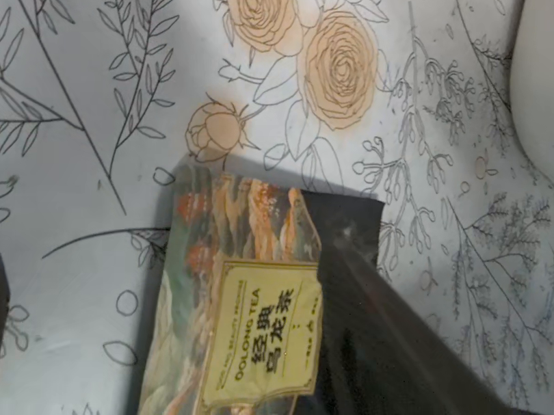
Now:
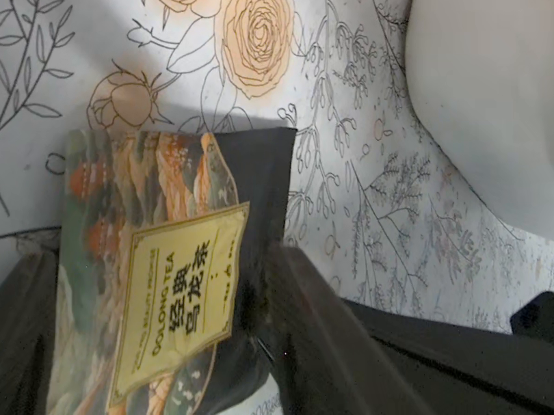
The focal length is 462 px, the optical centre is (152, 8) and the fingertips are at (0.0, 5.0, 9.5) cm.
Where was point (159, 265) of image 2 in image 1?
[246, 297]
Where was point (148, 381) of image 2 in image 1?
[230, 405]
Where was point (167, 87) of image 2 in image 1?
[254, 117]
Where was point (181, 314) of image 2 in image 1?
[263, 350]
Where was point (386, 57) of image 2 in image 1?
[487, 93]
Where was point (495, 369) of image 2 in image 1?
out of view
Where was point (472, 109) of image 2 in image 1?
out of view
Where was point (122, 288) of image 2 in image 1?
[213, 307]
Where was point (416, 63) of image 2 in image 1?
[522, 99]
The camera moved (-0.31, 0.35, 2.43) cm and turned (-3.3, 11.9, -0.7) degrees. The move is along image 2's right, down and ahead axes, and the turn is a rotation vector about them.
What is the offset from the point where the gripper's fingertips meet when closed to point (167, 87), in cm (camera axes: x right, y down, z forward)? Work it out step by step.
In image 1: (254, 117)
Lens distortion: small, but non-square pixels can throw off triangulation
Depth by eye: about 12.3 cm
Right of the camera = (x - centre x) * depth / focal length = (167 - 152) * 12.3 / 462 = 0.4 cm
Down from the camera = (y - centre y) * depth / focal length = (87 - 8) * 12.3 / 462 = 2.1 cm
Offset = (right, down, depth) - fingertips = (0.4, 2.1, 12.3) - (0.0, 5.0, 9.5) = (0.4, -2.9, 2.8) cm
Between the fingers? no
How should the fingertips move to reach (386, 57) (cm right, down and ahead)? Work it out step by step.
In image 1: (487, 93)
Lens distortion: small
With the camera's turn undone = (487, 93) rotated by (3.3, -11.9, 0.7) degrees = (355, 61)
Shift in x = 355 - 386 = -31 px
Pixels from centre = 355 - 152 = 203 px
Depth = (focal length * move right - pixels from centre * move ahead) / shift = (462 * (-0.31) - 203 * 2.43) / (-31) = (-143.22 - 493.29) / (-31) = -636.51 / (-31) = 20.5 cm
Right of the camera: about 10.4 cm
Down from the camera: about 2.0 cm
Offset = (right, down, depth) - fingertips = (10.4, 2.0, 20.5) - (0.0, 5.0, 9.5) = (10.4, -3.0, 11.0) cm
Between the fingers? no
